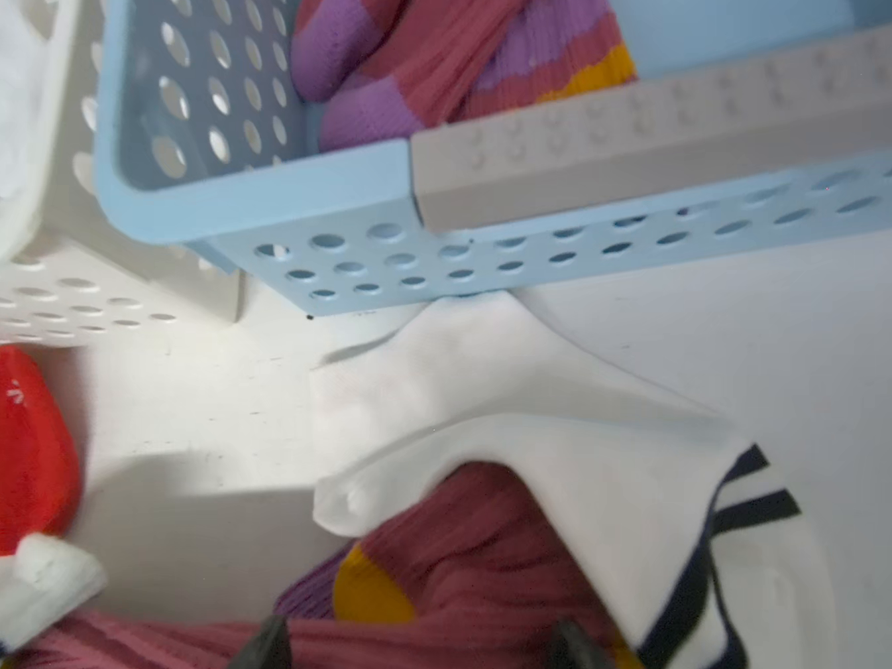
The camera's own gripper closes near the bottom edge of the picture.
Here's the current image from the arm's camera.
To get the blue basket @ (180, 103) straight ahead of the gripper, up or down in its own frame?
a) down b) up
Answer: b) up
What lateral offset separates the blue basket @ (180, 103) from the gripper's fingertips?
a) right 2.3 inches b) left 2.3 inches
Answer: b) left 2.3 inches
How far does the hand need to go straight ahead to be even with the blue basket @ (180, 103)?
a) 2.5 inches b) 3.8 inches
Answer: a) 2.5 inches
